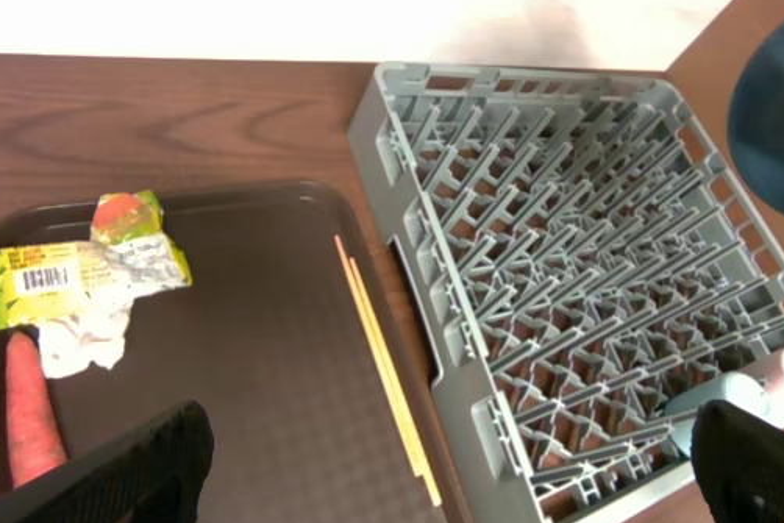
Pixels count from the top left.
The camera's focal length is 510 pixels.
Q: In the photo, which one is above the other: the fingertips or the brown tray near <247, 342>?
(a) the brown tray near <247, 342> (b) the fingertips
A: a
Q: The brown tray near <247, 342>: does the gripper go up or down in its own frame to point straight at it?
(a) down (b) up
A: a
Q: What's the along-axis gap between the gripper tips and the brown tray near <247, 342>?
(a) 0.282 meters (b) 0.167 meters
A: a
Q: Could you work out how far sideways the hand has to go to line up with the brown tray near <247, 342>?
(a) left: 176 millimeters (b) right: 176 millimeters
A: a
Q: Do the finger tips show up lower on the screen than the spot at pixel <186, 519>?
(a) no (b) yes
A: a
